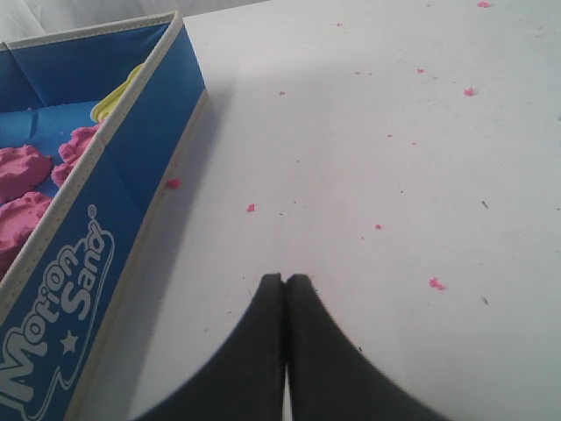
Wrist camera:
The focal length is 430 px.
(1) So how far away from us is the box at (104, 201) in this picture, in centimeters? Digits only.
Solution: 28.5
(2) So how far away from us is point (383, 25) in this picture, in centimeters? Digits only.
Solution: 52.2
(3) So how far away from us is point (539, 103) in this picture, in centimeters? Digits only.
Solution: 36.8
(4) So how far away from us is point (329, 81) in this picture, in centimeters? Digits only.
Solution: 45.4
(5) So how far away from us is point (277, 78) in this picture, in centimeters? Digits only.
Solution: 47.8
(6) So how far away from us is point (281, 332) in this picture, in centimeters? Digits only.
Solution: 8.8
